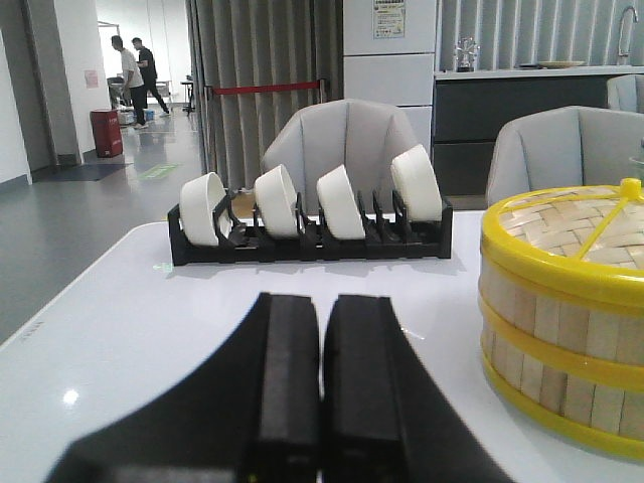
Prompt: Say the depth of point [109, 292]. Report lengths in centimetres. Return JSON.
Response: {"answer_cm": 64}

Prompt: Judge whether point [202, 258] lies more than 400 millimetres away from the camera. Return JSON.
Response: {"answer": true}

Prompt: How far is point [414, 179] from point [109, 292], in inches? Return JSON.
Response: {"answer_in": 17}

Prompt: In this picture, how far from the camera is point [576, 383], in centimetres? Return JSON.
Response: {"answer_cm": 36}

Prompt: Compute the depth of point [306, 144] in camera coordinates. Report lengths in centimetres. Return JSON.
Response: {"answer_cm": 157}

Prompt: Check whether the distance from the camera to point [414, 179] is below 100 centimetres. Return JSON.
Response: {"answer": true}

